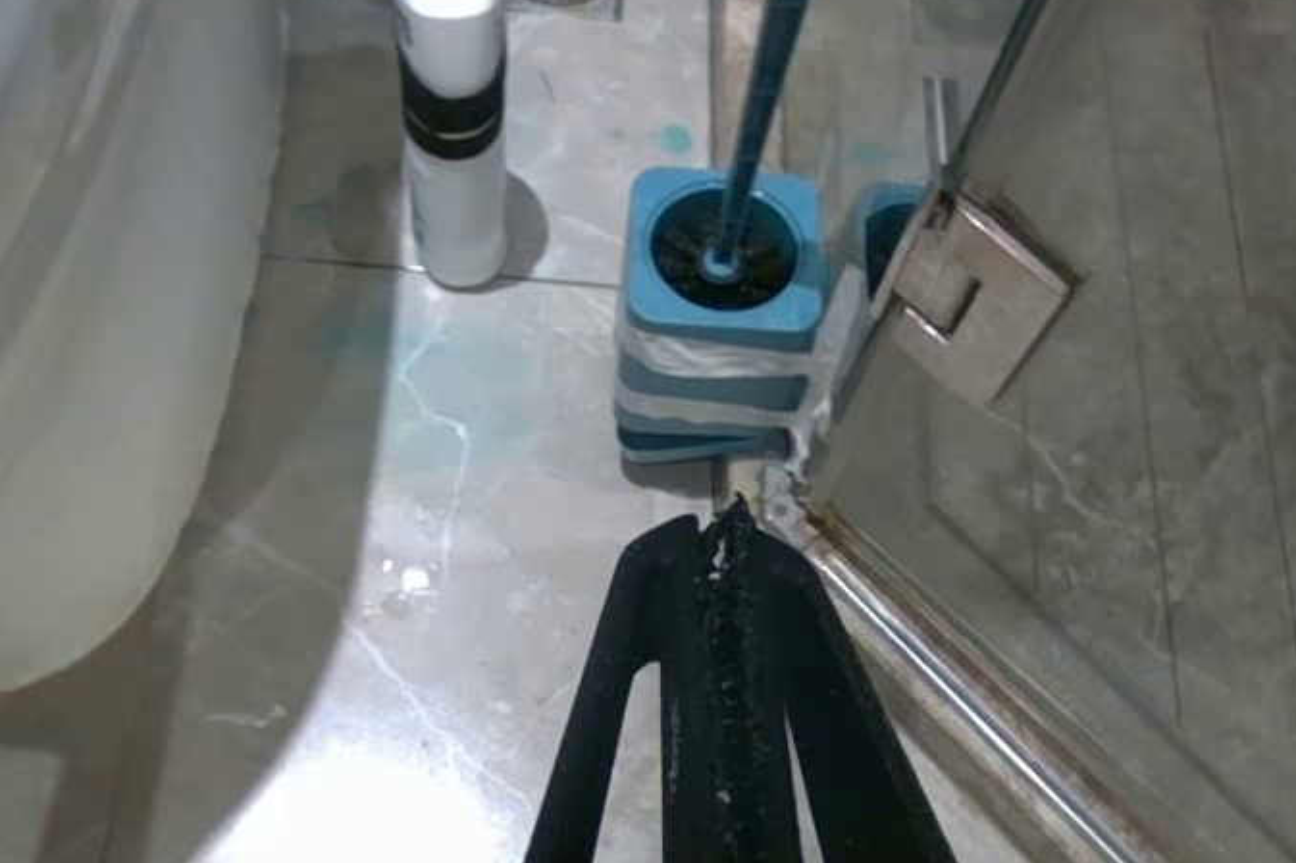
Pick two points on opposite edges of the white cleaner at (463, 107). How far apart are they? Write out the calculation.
Physical size ≈ 5.6 cm
Edge pixels: (402, 110), (506, 106)
Size in pixels = √((506 − 402)² + (110 − 106)²) = 104 px
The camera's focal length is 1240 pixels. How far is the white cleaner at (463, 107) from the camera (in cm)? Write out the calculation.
Depth = focal length × physical size ÷ size in pixels = 1240 × 5.6 ÷ 104 = 66.8 cm
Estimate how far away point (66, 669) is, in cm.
72.5
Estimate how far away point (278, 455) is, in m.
0.773
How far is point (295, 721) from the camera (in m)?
0.716
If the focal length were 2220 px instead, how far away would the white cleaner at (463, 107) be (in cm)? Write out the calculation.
Depth = focal length × physical size ÷ size in pixels = 2220 × 5.6 ÷ 104 = 119.5 cm
